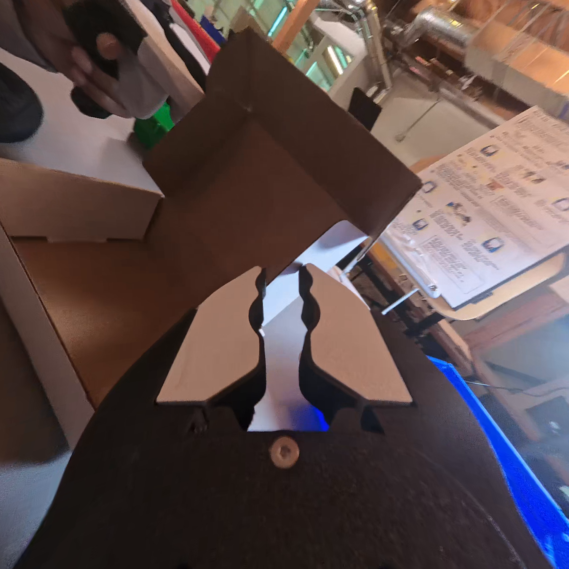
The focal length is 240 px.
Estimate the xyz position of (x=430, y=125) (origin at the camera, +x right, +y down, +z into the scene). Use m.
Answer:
(2.564, -2.793, 4.185)

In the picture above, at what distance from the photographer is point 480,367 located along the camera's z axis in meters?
1.520

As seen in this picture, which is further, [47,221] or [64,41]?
[64,41]

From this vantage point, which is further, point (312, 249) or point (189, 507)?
point (312, 249)

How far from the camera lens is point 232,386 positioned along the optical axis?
6.6 cm

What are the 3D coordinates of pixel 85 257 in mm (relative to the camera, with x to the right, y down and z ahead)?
(-146, -20, 175)

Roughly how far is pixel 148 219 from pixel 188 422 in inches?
7.94

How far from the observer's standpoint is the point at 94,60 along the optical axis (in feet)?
0.574

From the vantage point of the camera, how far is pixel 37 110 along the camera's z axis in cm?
22.9

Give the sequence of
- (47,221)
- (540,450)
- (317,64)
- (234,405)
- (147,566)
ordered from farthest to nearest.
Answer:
(317,64), (540,450), (47,221), (234,405), (147,566)

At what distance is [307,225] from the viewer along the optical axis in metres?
0.160

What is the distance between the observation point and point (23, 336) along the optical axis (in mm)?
123

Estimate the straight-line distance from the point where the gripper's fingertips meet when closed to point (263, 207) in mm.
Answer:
56

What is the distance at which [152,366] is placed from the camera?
0.236ft

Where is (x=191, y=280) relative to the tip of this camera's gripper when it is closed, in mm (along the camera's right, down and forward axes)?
(-77, 5, 55)

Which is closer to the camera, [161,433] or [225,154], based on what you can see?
[161,433]

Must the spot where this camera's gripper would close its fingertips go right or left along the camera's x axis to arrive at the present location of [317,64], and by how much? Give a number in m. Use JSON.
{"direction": "right", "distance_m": 0.669}

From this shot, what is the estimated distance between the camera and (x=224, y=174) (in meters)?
0.185

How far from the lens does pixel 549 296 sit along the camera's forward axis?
200.1cm

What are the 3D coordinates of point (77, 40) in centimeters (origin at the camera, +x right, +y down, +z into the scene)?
(-14.4, -17.0, 16.6)

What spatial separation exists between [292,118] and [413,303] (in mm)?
1619

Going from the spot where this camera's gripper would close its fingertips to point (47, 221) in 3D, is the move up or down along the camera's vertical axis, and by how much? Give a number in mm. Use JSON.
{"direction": "up", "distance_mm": 33}

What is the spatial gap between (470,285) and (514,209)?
181mm

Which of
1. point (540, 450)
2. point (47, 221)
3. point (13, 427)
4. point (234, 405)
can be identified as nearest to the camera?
point (234, 405)

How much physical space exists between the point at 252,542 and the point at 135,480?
0.025m

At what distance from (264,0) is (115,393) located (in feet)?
20.273
